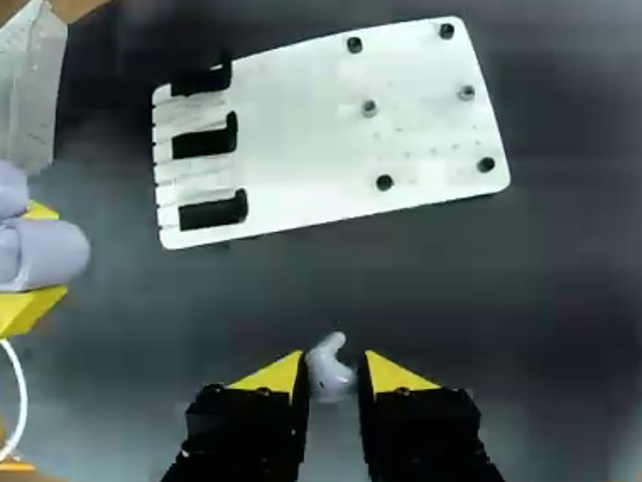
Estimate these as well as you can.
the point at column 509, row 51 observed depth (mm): 252
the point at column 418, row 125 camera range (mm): 262
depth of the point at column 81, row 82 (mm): 338
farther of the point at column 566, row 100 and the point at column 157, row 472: point at column 157, row 472
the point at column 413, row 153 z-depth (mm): 263
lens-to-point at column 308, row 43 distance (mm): 277
